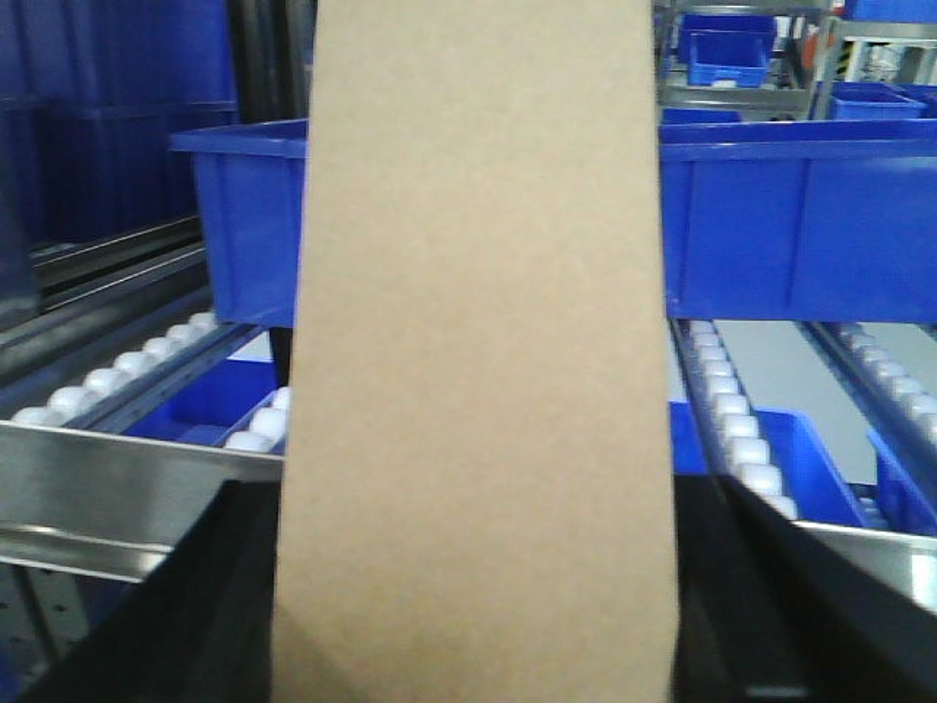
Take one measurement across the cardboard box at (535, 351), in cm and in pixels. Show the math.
Actual size ≈ 4.6 cm
Endpoints: (293, 351), (666, 351)
Size in the image = 666 - 293 = 373 px
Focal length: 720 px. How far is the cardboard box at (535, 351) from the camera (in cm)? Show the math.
Distance = focal length * actual size / size in the image = 720 * 4.6 / 373 = 8.9 cm
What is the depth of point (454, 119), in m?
0.098
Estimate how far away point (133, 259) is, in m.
0.767
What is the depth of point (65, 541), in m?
0.457
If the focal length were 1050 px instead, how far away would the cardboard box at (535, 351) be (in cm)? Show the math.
Distance = focal length * actual size / size in the image = 1050 * 4.6 / 373 = 12.9 cm
